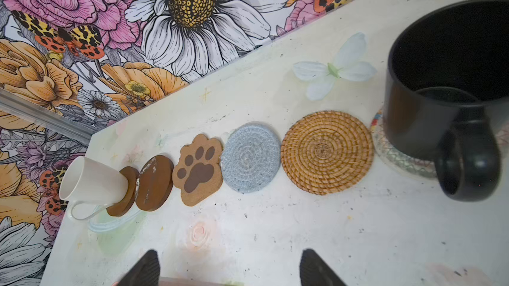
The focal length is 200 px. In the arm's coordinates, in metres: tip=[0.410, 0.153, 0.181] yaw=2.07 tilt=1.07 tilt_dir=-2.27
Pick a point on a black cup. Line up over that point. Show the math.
Black cup: at (454, 62)
Going straight down, the gripper lands at: (312, 259)
Gap right in the picture ~ 0.153 m
Gap up in the picture ~ 0.135 m
Picture right, in the arm's axes = (cos(yaw), sin(yaw)) = (cos(2.07), sin(2.07)) = (-0.479, 0.878)
Picture up, in the arm's axes = (-sin(yaw), cos(yaw)) = (-0.878, -0.479)
Move = gap right * picture right + gap up * picture up = 0.153 * (-0.479, 0.878) + 0.135 * (-0.878, -0.479) = (-0.192, 0.070) m
New position = tip + move = (0.410, 0.153) + (-0.192, 0.070) = (0.218, 0.223) m
Distance to move = sqrt((-0.192)**2 + 0.070**2) = 0.204 m
Lined up to begin with (within 0.02 m)? 0.204 >= 0.02, so no
